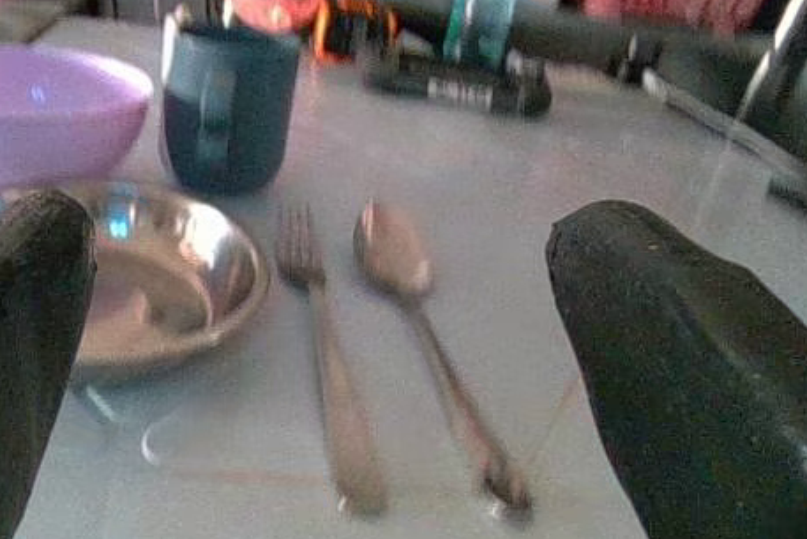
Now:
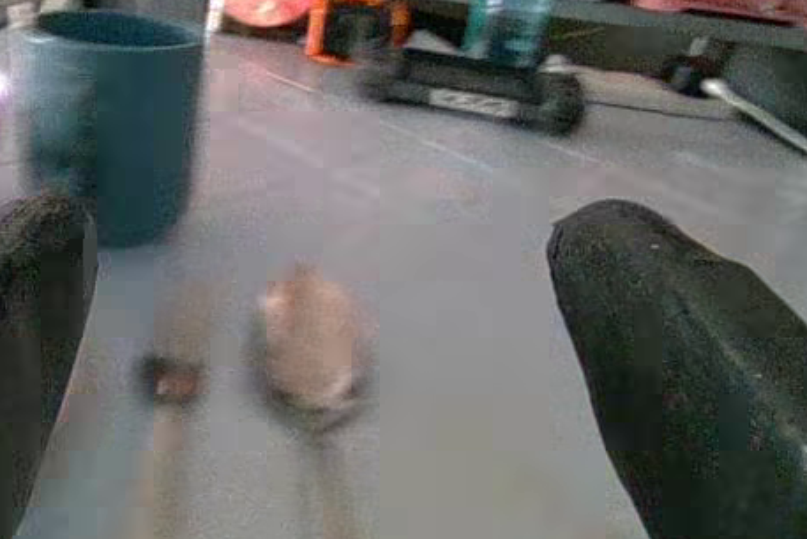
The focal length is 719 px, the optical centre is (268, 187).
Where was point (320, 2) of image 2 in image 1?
[325, 8]
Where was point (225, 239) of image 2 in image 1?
[302, 191]
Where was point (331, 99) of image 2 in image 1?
[342, 89]
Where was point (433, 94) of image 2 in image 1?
[428, 84]
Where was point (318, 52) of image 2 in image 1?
[323, 49]
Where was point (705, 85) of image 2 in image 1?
[642, 76]
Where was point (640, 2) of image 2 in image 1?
[588, 8]
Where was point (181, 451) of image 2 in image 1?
[326, 312]
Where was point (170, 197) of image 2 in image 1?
[272, 155]
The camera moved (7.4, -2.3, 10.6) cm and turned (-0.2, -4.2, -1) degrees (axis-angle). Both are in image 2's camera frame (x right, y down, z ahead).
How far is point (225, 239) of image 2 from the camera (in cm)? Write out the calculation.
Match in image 1: (302, 191)
Lens distortion: small
Corrected for the turn = (302, 191) rotated by (0.2, 4.2, 1) degrees = (355, 190)
Parallax in x = 355 - 225 = 130 px
Pixels from centre = 355 - 268 = 87 px
Depth = (focal length * move right - pixels from centre * move ahead) / parallax = (719 * 7.4 - 87 * 10.6) / 130 = (5320.6 - 922.2) / 130 = 4398.4 / 130 = 33.8 cm
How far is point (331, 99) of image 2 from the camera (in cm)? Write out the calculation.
Match in image 1: (342, 89)
Lens distortion: small
Corrected for the turn = (342, 89) rotated by (0.2, 4.2, 1) degrees = (398, 87)
Parallax in x = 398 - 331 = 67 px
Pixels from centre = 398 - 268 = 130 px
Depth = (focal length * move right - pixels from centre * move ahead) / parallax = (719 * 7.4 - 130 * 10.6) / 67 = (5320.6 - 1378) / 67 = 3942.6 / 67 = 58.8 cm
